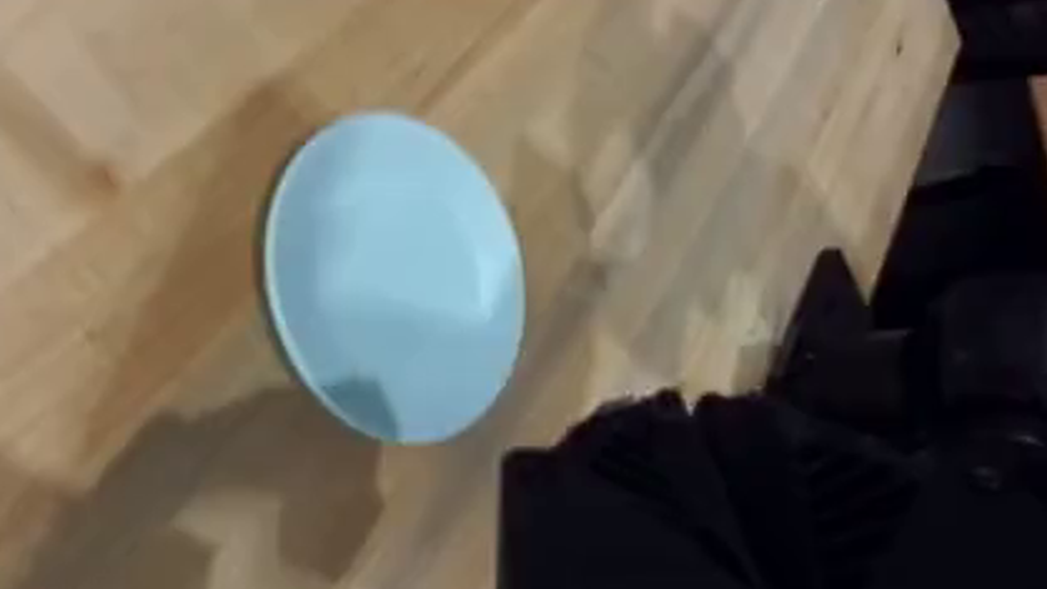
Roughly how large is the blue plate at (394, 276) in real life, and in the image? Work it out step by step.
Real size ~ 11.3 cm
Edge pixels: (393, 114), (393, 442)
Size in pixels = 442 - 114 = 328 px
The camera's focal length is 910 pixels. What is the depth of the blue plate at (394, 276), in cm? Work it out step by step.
Depth = focal length * real size / size in pixels = 910 * 11.3 / 328 = 31.4 cm
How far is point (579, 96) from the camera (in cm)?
41.1
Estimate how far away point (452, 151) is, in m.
0.335
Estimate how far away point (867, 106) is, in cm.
65.6
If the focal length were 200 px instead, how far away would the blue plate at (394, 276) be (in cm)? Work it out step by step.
Depth = focal length * real size / size in pixels = 200 * 11.3 / 328 = 6.9 cm
